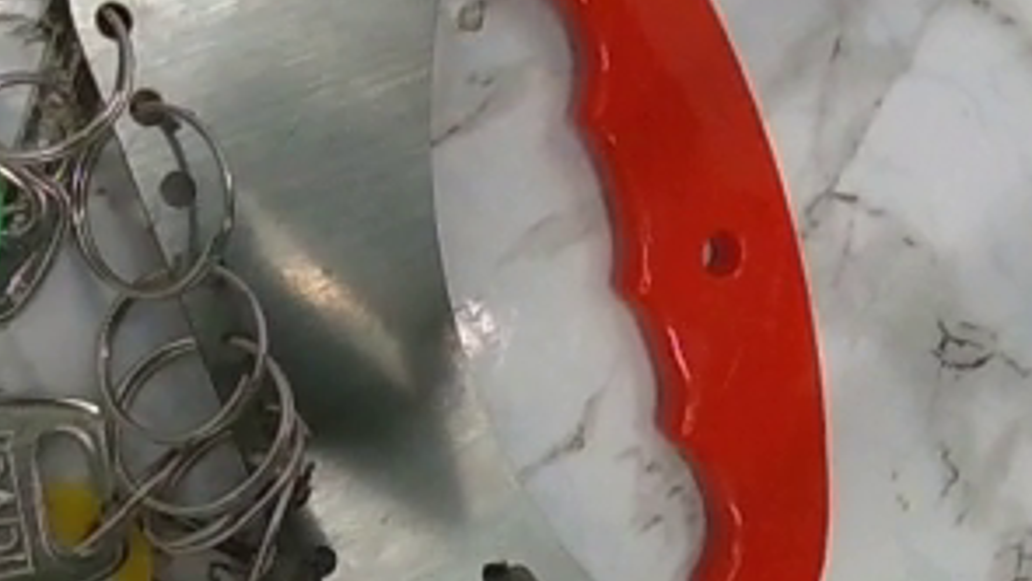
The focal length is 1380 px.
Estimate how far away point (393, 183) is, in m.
0.175
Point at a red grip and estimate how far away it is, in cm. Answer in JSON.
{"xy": [708, 274], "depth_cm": 19.5}
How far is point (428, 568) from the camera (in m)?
0.185
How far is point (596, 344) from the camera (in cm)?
19.8
